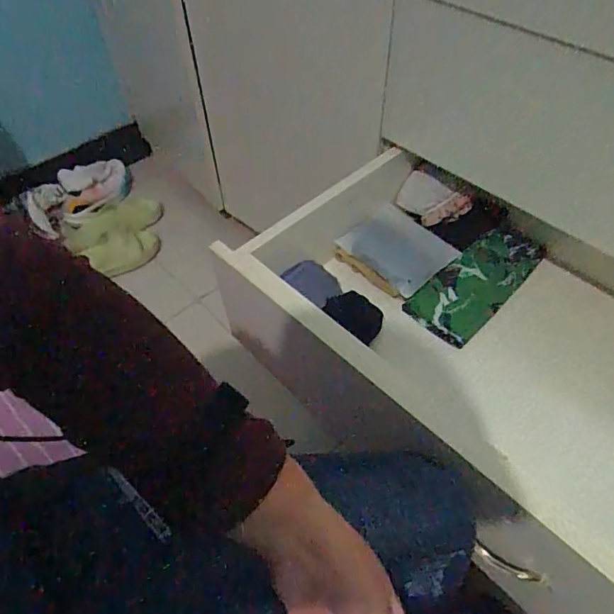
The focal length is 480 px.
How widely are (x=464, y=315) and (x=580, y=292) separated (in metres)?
0.190

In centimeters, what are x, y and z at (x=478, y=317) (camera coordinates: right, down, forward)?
(25.6, 1.5, 71.9)

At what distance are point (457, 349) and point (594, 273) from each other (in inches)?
9.95

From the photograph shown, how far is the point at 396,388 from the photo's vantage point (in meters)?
0.589

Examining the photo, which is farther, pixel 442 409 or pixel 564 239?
pixel 564 239

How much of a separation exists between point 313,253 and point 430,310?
0.204 m

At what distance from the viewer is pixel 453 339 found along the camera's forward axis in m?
0.695

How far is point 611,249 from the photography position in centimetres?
71.1

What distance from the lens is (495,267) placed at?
0.755 m

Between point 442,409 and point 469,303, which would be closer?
point 442,409

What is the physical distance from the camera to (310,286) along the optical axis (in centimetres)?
75.9

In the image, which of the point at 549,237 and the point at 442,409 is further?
the point at 549,237

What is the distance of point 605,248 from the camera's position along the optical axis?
2.345 feet

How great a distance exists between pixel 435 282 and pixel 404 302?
2.44 inches

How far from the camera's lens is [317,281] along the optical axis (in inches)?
29.92

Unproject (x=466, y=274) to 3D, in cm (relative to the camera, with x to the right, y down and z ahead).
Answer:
(25.0, -5.2, 75.4)

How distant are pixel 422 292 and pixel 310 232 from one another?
0.191 meters

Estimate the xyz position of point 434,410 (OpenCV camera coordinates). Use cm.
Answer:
(15.9, 12.8, 59.9)

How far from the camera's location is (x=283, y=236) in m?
0.669

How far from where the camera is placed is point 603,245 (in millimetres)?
715

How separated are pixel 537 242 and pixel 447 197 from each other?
0.518 feet
